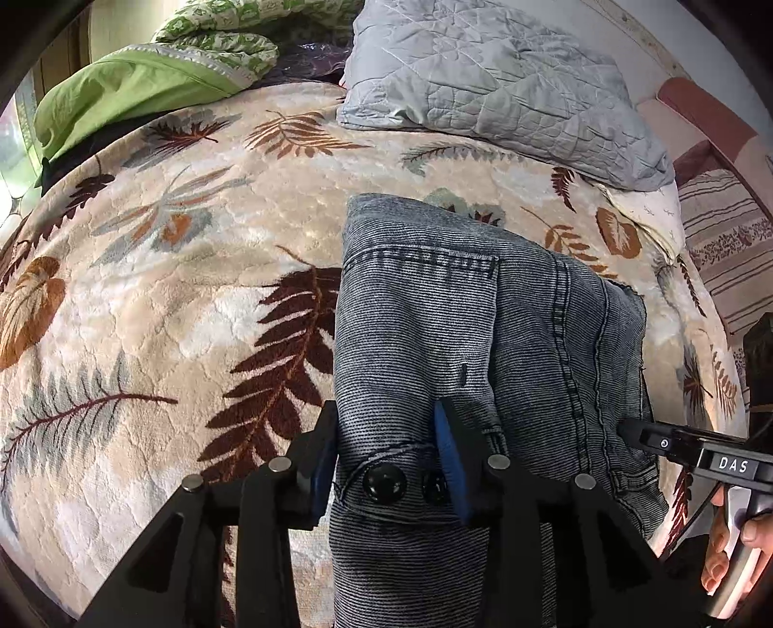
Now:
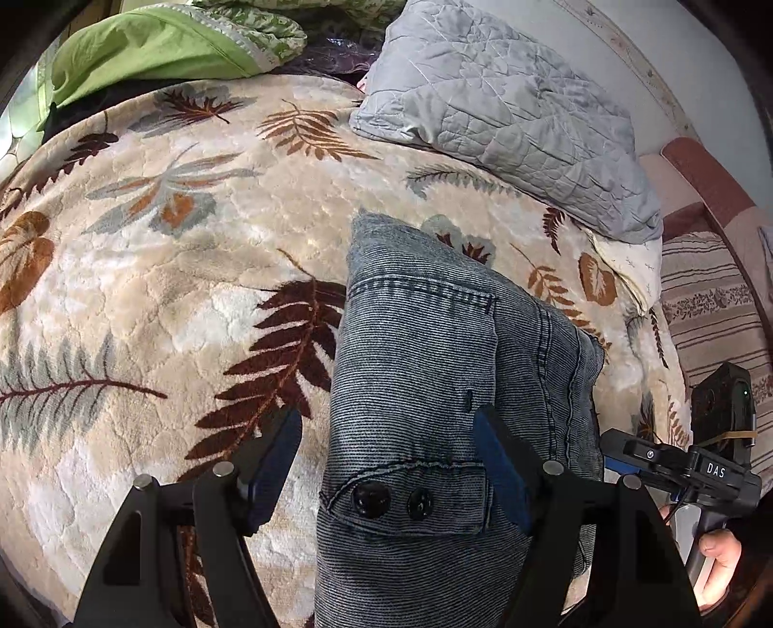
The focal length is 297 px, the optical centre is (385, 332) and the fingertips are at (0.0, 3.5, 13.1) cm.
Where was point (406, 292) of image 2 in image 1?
[397, 262]
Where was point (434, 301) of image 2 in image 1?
[428, 270]
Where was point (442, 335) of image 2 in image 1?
[436, 309]
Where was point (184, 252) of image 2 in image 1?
[183, 263]
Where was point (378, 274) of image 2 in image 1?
[367, 246]
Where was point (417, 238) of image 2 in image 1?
[411, 208]
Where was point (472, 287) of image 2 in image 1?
[472, 250]
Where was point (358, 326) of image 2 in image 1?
[353, 303]
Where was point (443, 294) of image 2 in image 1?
[438, 262]
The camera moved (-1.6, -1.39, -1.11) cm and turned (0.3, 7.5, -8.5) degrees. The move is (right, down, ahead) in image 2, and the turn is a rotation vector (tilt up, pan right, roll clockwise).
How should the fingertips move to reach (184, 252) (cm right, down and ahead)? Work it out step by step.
In image 1: (183, 263)
Lens distortion: significant, but it mostly cancels in the depth
Without the rotation = (183, 263) rotated by (-0.3, -7.5, 8.5) degrees = (135, 222)
Shift in x = 135 - 184 = -49 px
Pixels from centre = 135 - 385 = -250 px
Depth = (focal length * move right - pixels from centre * move ahead) / shift = (297 * (-1.6) - (-250) * (-1.11)) / (-49) = (-475.2 - 277.5) / (-49) = -752.7 / (-49) = 15.4 cm
Right of the camera ≈ -12.9 cm
Down from the camera ≈ -5.1 cm
From the fingertips = (right, down, depth) - fingertips = (-12.9, -5.1, 15.4) - (0.0, 3.5, 13.1) = (-12.9, -8.6, 2.3) cm
Between the fingers? no
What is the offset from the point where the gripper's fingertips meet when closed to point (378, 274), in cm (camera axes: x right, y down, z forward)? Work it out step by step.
In image 1: (367, 246)
Lens distortion: small
Without the rotation = (367, 246) rotated by (-0.3, -7.5, 8.5) degrees = (341, 242)
Shift in x = 341 - 378 = -37 px
Pixels from centre = 341 - 385 = -44 px
Depth = (focal length * move right - pixels from centre * move ahead) / shift = (297 * (-1.6) - (-44) * (-1.11)) / (-37) = (-475.2 - 48.84) / (-37) = -524.04 / (-37) = 14.2 cm
Right of the camera = (x - centre x) * depth / focal length = (378 - 385) * 14.2 / 297 = -0.3 cm
Down from the camera = (y - centre y) * depth / focal length = (274 - 332) * 14.2 / 297 = -2.8 cm
From the fingertips = (right, down, depth) - fingertips = (-0.3, -2.8, 14.2) - (0.0, 3.5, 13.1) = (-0.3, -6.3, 1.1) cm
Between the fingers? no
